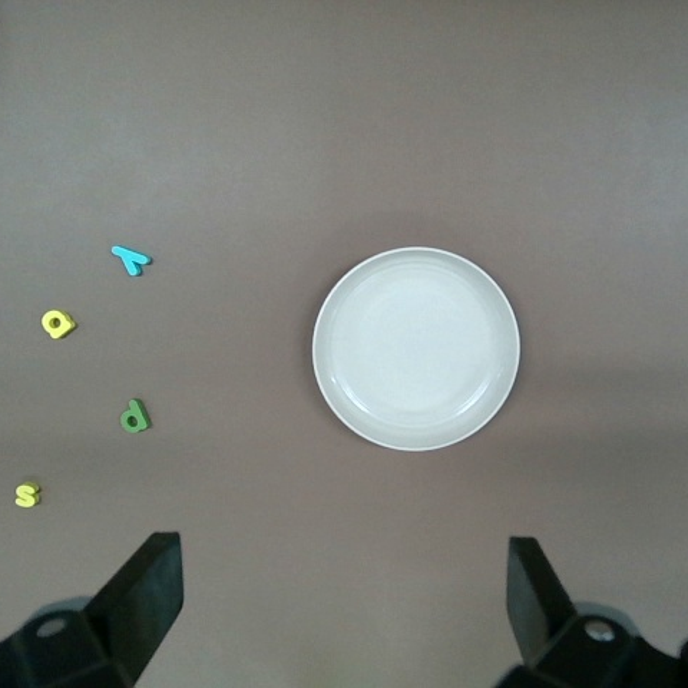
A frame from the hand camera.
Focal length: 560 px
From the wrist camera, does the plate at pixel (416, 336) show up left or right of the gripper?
right
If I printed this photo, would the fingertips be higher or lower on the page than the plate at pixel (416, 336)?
lower
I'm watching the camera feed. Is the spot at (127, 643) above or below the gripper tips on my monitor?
below
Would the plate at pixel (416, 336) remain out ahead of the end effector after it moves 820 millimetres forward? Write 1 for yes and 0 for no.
0
